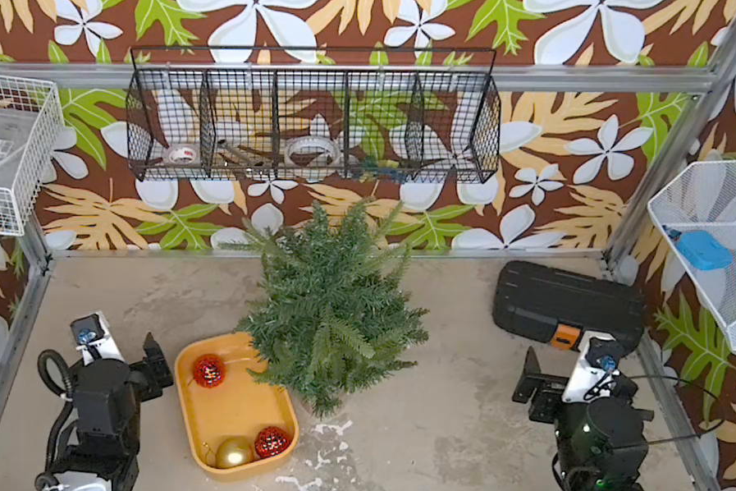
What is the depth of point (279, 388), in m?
0.808
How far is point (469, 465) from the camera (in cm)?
94.3
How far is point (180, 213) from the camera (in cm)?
119.6
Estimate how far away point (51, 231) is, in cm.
123.0
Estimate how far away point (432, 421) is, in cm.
99.0
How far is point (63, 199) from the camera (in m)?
1.161
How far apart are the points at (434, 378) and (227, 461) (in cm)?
38.9
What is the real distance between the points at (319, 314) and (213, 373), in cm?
28.2
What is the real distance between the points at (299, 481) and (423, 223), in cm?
58.7
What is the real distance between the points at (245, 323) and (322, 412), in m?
0.162
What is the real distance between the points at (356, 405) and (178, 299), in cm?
40.3
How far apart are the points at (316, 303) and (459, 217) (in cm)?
53.4
